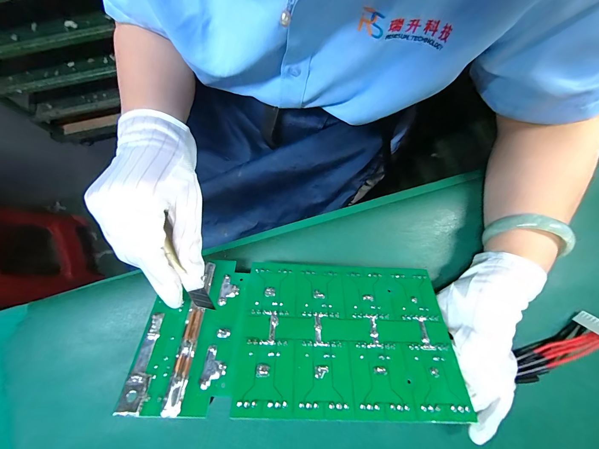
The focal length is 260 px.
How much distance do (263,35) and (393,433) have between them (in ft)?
1.331

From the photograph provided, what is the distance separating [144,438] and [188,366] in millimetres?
149

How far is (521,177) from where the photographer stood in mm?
273

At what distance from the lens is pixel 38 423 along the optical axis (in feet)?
0.915

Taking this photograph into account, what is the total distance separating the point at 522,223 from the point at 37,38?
3.734ft

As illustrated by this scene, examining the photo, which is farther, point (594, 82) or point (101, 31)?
point (101, 31)

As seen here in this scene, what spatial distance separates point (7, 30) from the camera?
2.329 feet

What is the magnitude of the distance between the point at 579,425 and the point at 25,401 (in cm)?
60.2

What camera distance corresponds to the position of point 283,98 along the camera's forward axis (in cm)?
30.7

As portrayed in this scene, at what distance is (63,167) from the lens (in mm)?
1154

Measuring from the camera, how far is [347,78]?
0.883ft

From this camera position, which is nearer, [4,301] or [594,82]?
[594,82]

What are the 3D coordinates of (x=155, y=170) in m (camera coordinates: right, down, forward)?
(-0.109, -0.041, 0.197)

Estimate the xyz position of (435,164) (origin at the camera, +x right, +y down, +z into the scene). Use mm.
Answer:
(365, -161, 698)

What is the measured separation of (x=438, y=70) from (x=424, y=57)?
0.054ft

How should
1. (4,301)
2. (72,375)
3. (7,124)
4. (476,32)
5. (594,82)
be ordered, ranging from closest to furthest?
(476,32)
(594,82)
(72,375)
(4,301)
(7,124)

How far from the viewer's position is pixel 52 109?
3.005 feet

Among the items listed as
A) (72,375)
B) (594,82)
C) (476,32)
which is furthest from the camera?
(72,375)

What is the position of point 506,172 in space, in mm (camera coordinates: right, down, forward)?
(226, -57, 284)

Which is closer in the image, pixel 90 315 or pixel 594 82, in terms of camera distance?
pixel 594 82

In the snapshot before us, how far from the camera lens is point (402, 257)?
0.990 feet

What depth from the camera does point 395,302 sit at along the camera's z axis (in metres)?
0.249

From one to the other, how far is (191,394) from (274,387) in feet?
0.202
